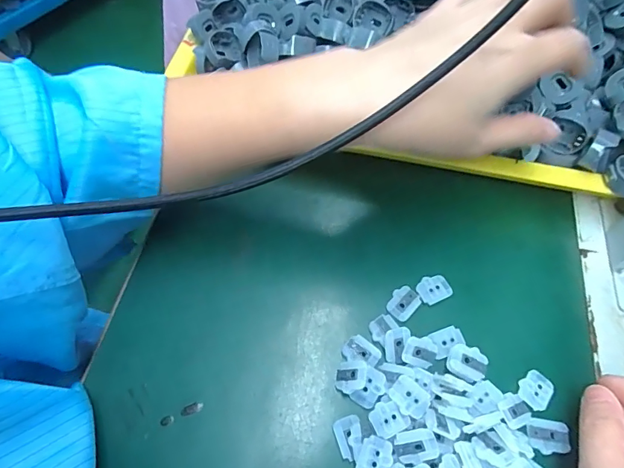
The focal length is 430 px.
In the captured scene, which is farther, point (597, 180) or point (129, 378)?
point (597, 180)

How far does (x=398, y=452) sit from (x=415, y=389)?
3.3 centimetres

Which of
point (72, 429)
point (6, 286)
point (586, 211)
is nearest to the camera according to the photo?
point (6, 286)

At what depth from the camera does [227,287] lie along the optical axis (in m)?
0.291

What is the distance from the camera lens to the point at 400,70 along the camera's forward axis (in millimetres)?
214

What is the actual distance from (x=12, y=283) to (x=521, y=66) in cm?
25.4

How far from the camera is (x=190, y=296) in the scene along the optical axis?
28.1 cm

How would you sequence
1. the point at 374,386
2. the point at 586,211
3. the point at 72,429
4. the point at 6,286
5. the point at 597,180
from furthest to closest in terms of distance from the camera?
the point at 586,211 → the point at 597,180 → the point at 374,386 → the point at 72,429 → the point at 6,286

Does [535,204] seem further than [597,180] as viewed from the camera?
Yes

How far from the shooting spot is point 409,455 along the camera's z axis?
225 mm

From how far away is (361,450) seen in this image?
222mm

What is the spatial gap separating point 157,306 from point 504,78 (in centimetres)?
23.6

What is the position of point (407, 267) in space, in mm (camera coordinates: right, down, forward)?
(71, 25, 323)

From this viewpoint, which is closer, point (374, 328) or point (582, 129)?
point (374, 328)

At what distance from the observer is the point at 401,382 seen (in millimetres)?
241

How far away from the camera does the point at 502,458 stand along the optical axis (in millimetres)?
222

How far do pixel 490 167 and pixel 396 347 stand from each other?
137 mm

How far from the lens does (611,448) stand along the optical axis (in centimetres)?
20.0

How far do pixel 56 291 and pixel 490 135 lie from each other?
0.231 m

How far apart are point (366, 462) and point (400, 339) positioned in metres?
0.069

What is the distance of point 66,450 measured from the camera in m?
0.199

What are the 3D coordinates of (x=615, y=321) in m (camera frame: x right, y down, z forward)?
(0.193, 0.056, 0.275)

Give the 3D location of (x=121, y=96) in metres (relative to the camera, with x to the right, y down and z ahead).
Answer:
(-0.095, -0.068, 0.215)
